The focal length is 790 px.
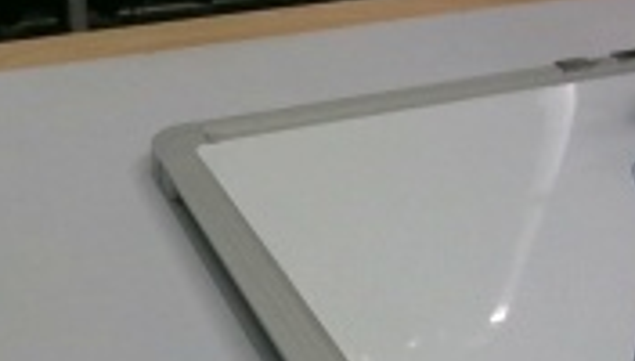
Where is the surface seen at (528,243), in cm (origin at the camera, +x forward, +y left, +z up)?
(28.6, -7.0, -2.3)

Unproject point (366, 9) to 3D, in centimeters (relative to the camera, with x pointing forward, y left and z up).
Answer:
(55.4, -2.9, 11.4)

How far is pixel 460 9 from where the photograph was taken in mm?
574

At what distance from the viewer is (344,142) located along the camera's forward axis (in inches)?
13.30

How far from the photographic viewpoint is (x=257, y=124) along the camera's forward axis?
0.343 meters

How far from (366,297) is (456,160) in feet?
0.322

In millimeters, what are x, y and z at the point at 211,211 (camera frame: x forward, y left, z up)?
(283, 39, -11)

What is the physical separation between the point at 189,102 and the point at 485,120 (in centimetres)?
13.6

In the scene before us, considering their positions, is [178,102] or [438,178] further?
[178,102]

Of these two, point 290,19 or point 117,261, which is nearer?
point 117,261

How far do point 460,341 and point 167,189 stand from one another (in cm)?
12.8

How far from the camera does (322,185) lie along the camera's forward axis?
30.7 centimetres

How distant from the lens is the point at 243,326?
0.245 m

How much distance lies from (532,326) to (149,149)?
0.576ft

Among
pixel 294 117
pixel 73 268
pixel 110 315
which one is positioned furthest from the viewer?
pixel 294 117

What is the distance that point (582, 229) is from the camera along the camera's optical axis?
296mm

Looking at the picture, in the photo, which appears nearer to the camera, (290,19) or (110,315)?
(110,315)

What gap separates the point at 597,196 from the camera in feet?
1.034

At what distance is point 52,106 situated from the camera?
37.3 cm

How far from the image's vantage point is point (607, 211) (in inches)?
12.11

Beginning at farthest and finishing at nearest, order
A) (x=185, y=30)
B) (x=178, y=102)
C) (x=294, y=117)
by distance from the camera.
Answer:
(x=185, y=30) → (x=178, y=102) → (x=294, y=117)

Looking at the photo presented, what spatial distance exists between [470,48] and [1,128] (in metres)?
0.258

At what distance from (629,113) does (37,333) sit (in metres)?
0.273
